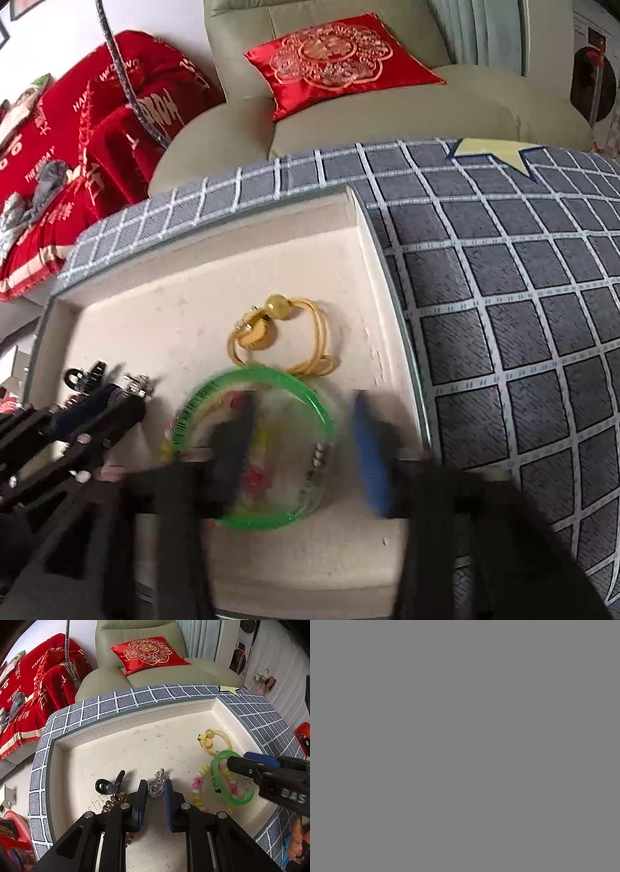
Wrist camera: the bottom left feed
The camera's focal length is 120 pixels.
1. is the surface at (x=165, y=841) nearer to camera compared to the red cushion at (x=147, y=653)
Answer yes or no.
yes
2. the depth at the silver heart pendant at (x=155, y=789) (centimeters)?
12.6 centimeters
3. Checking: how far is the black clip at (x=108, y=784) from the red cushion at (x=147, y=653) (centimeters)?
74.8 centimeters
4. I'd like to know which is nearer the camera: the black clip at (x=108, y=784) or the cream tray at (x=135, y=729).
the black clip
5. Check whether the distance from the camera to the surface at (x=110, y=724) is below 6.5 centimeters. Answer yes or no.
no
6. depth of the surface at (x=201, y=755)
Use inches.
6.0 inches
